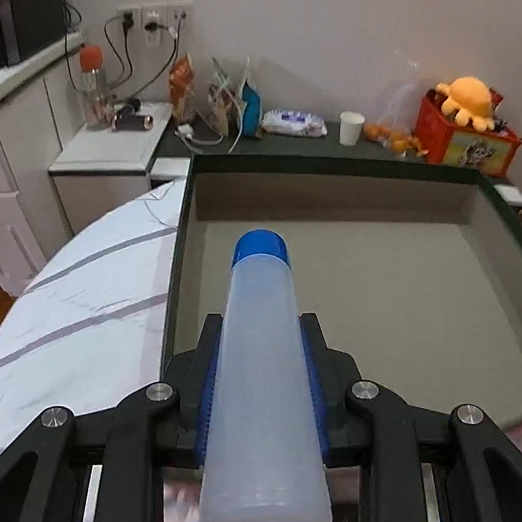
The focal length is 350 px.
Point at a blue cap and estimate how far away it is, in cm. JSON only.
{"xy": [258, 241], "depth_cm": 15.8}
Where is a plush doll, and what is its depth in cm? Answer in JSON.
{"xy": [469, 99], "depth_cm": 86.6}
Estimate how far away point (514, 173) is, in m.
1.253
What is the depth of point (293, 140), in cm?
103.5
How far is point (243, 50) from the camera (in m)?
0.989
